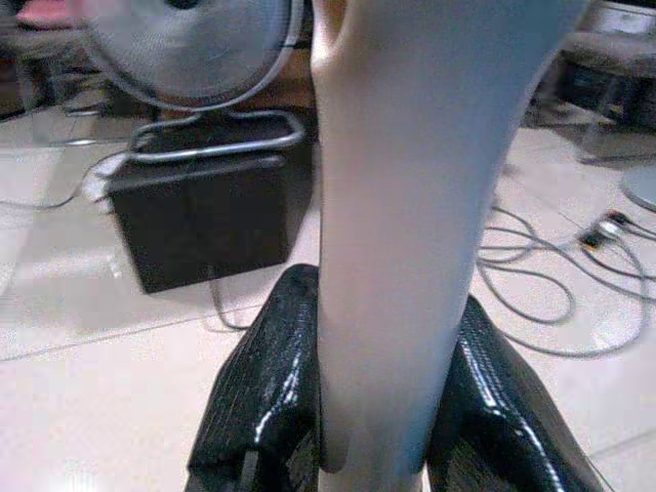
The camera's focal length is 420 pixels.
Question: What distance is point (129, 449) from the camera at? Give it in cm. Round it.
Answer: about 69 centimeters

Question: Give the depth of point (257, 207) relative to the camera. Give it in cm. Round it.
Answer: about 94 centimeters

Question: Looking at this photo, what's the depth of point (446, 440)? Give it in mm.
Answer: about 61 millimeters

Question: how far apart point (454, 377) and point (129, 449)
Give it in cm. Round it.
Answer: about 79 centimeters

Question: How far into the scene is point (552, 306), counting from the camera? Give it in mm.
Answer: about 963 millimeters

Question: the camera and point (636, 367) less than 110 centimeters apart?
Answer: yes

